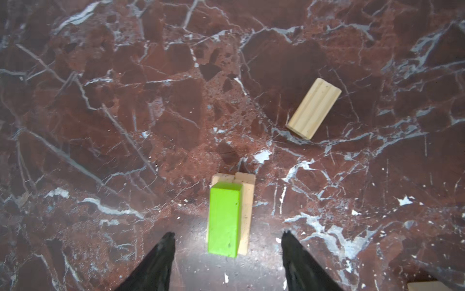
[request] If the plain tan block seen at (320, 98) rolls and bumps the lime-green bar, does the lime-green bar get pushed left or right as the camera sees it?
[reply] Left.
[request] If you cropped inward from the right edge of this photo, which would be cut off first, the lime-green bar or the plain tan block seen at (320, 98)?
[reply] The plain tan block.
